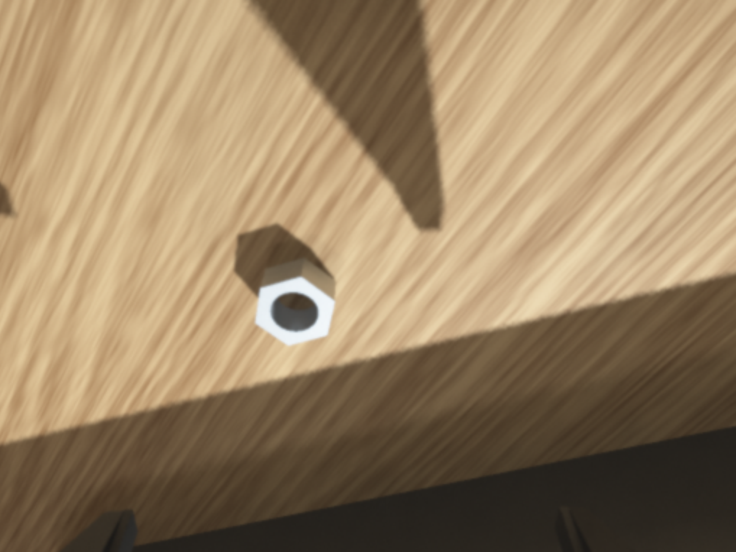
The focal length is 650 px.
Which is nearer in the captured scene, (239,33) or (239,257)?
(239,33)

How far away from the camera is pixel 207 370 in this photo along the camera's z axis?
0.13 m

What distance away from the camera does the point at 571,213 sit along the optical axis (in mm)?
112

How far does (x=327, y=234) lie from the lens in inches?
4.48

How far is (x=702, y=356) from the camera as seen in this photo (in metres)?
0.13

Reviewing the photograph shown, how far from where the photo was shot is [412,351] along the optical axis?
0.13m

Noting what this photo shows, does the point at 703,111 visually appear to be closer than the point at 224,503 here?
Yes

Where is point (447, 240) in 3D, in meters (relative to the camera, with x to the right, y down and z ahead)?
(0.014, -0.006, 0.114)

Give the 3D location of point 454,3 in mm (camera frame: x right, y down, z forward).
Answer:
(12, -39, 94)

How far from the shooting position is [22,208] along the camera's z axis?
111mm

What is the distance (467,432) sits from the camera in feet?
0.46

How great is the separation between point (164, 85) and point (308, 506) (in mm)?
98

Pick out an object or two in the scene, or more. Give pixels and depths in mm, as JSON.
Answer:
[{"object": "nut", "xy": [294, 320], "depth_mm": 119}]

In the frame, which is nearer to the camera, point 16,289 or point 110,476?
point 16,289

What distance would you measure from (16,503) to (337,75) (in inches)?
4.87

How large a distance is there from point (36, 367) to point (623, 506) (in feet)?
0.39

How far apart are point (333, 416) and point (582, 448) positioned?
0.178 feet

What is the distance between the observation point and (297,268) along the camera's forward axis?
0.11 metres
